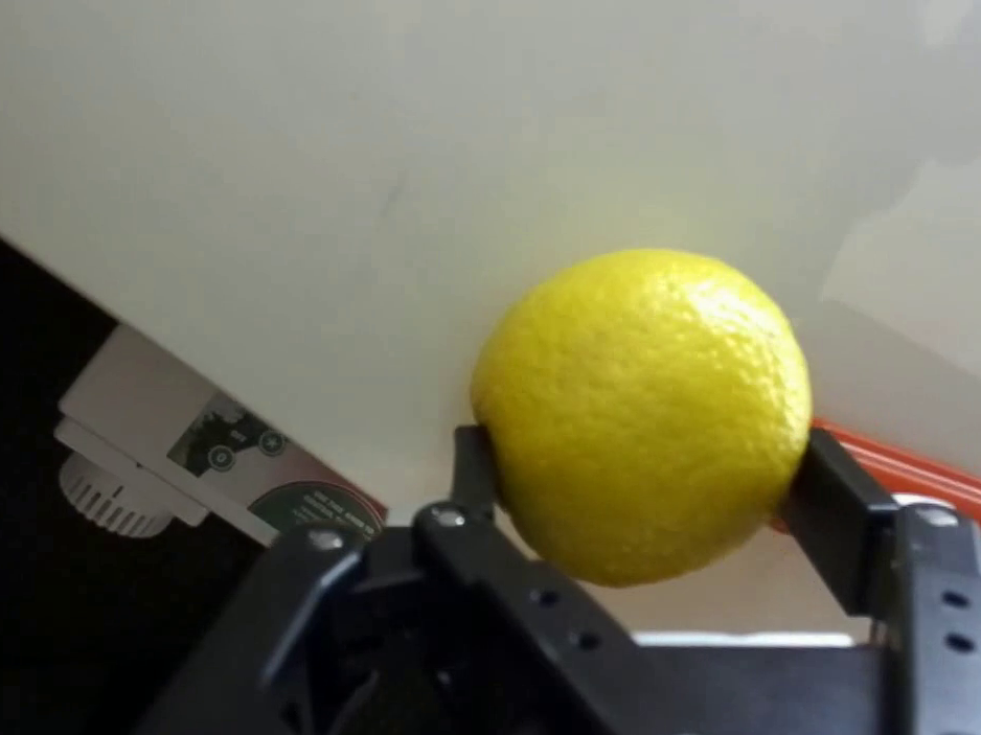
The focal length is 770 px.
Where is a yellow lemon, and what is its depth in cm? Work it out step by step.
Position in the image: (640, 397)
Edge pixels: (596, 257), (699, 568)
Size in the image = sqrt((699 - 596)**2 + (568 - 257)**2) = 328 px
True size ~ 6.7 cm
Depth = focal length * true size / size in the image = 770 * 6.7 / 328 = 15.7 cm
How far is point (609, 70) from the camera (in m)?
0.169
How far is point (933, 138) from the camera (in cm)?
18.3
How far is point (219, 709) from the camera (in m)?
0.083
